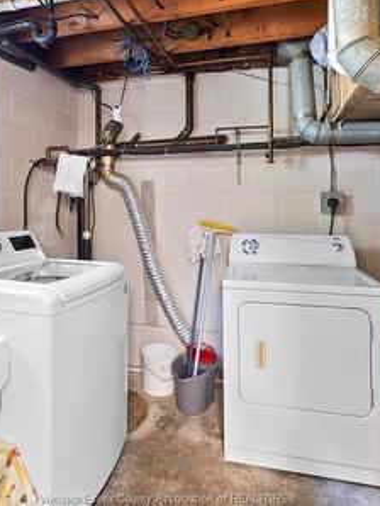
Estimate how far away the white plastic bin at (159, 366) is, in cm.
248.4
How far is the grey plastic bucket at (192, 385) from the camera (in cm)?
225.6
